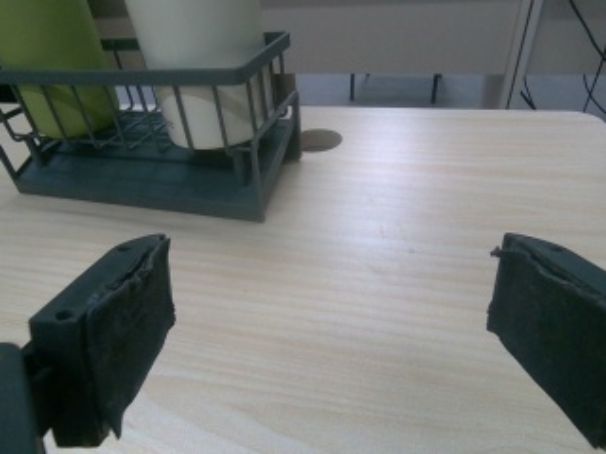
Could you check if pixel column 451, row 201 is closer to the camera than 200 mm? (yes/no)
no
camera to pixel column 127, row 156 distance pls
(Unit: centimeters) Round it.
It's 33 cm away.
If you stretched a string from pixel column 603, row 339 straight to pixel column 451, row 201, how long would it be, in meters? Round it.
0.23 m
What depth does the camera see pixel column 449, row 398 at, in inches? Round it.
7 in.
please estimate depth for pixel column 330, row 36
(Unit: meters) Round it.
Roughly 1.50 m from the viewpoint.
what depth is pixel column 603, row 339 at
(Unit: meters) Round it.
It's 0.07 m away.
